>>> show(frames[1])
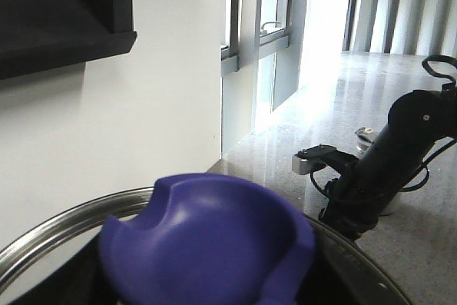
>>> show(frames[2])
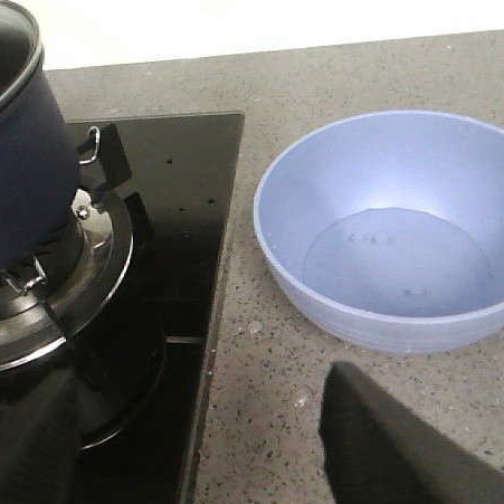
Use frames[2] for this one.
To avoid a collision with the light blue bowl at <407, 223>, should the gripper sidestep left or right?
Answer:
Left
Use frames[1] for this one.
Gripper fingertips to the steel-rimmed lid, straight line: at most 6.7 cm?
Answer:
No
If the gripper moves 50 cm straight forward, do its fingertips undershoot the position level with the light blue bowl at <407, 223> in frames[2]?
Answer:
No
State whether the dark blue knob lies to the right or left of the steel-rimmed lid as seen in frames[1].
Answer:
Right
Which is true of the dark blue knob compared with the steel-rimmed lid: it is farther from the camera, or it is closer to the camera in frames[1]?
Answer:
Closer
